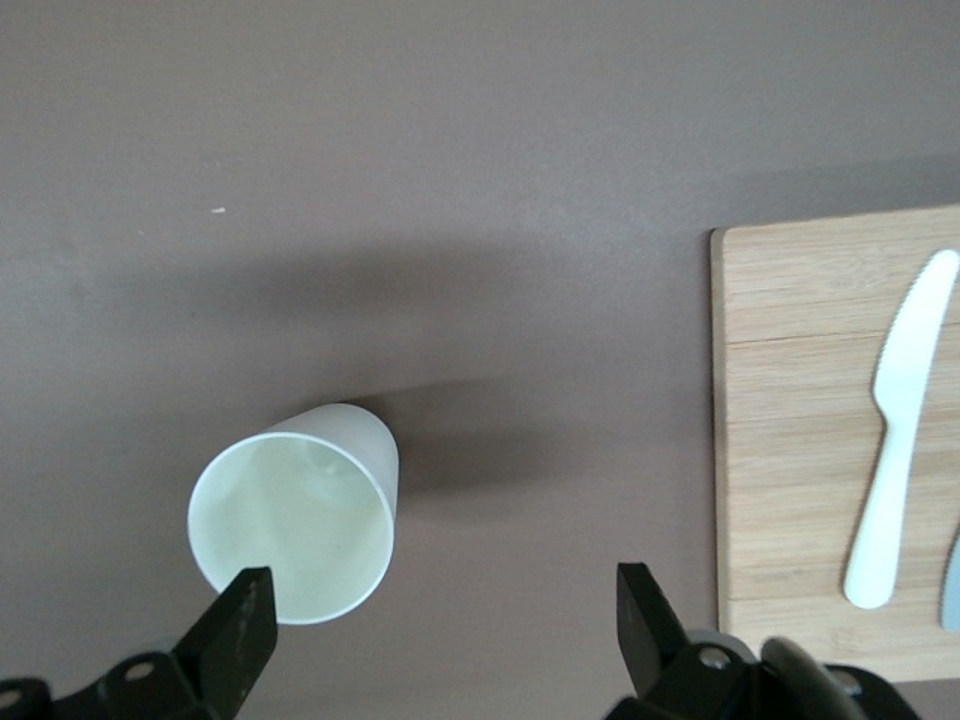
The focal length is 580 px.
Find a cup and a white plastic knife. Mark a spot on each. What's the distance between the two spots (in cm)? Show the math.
Cup: at (302, 525), depth ≈ 26.2 cm
White plastic knife: at (893, 435), depth ≈ 26.5 cm
Offset across the image ≈ 27.4 cm
Depth offset = 26.5 − 26.2 = 0.3 cm
Straight-line distance = √(offset across the image² + depth offset²) = √(27.4² + 0.3²) = 27.4 cm
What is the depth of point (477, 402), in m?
0.28
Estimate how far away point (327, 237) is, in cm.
26.6
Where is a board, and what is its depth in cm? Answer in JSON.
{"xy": [825, 452], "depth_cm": 26.9}
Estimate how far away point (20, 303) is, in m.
0.27
